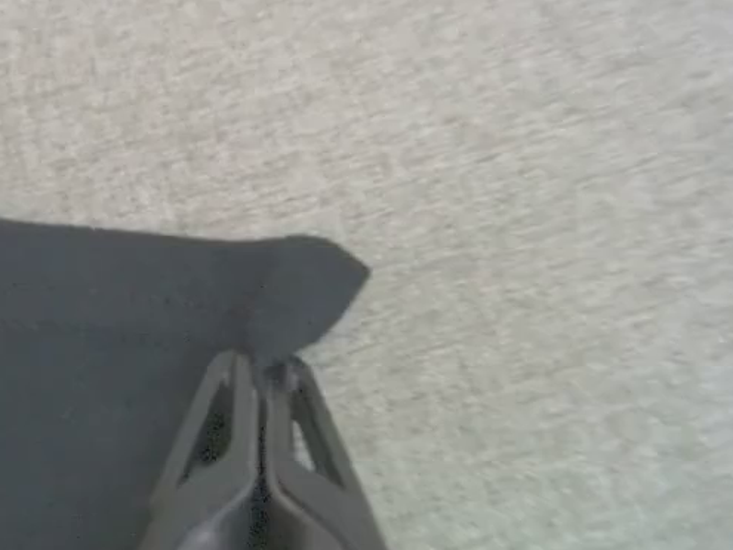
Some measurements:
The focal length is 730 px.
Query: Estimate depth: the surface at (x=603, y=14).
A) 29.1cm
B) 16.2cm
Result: B
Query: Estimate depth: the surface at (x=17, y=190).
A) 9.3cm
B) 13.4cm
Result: B
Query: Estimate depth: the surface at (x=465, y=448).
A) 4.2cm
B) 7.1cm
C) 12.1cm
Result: C
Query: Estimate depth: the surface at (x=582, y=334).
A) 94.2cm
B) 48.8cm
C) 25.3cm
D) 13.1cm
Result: D
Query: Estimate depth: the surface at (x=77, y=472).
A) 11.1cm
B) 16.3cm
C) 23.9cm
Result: A
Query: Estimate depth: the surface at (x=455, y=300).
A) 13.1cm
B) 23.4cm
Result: A
